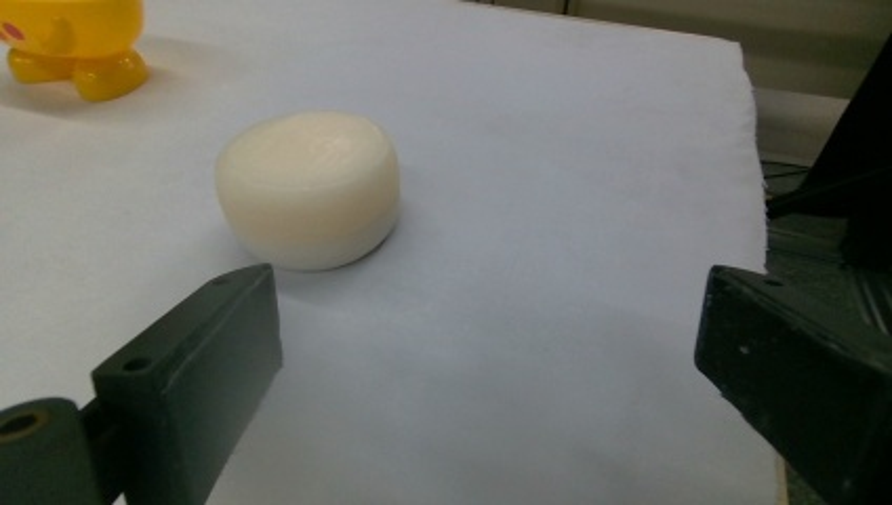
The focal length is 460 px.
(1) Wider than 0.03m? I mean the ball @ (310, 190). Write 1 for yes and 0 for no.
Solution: 1
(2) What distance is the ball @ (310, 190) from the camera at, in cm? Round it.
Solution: 15cm or so.
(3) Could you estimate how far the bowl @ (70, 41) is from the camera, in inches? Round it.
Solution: About 10in from the camera.
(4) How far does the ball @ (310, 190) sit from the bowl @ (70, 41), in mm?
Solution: Estimated: 209mm.
